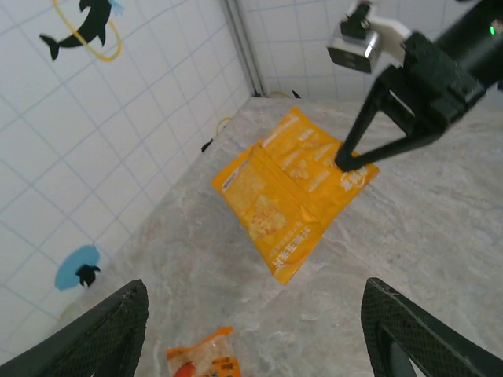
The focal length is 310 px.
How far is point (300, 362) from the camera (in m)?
0.367
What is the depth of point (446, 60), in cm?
20.2
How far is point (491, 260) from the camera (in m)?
0.380
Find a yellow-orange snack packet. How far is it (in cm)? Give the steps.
Position in the image: (285, 188)
Edge pixels: (248, 233), (329, 135)
Size in pixels = √((329 - 248)² + (233 - 135)²) = 127 px
Real size ≈ 12.4 cm
Distance = focal length · real size / size in pixels = 310 · 12.4 / 127 = 30.3 cm
